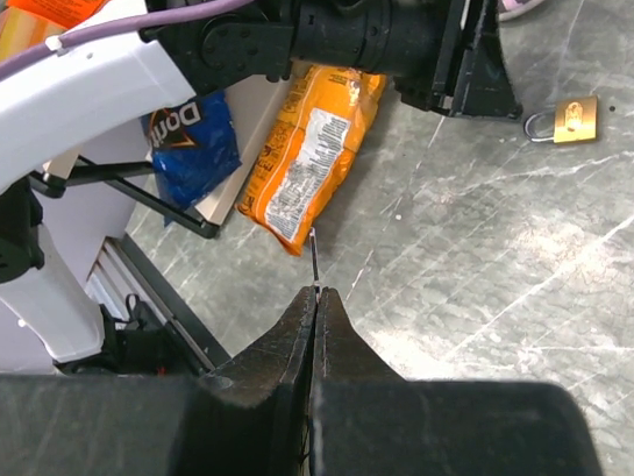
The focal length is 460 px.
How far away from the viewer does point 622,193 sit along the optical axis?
337 mm

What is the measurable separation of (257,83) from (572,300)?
46.9 centimetres

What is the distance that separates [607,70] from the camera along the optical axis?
14.30 inches

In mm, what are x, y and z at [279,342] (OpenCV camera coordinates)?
(-8, 22, 97)

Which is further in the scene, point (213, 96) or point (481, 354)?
point (213, 96)

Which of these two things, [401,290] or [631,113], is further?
[401,290]

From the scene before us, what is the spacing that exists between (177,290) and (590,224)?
553 mm

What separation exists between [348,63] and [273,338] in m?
0.275

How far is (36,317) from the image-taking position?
465 mm

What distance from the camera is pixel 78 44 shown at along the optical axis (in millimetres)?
284

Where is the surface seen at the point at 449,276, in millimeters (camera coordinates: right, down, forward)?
(122, 35, 415)

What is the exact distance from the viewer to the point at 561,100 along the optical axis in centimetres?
38.2

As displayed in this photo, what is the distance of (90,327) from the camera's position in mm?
525

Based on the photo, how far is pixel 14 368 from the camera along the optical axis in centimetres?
86.0

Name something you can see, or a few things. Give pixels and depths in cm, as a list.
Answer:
- key (314,262): 51.8 cm
- orange snack bag (310,156): 52.0 cm

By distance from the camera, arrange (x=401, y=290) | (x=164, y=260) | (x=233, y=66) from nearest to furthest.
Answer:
(x=233, y=66) → (x=401, y=290) → (x=164, y=260)

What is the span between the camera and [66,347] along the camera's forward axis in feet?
1.715

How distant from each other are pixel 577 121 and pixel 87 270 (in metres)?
0.849
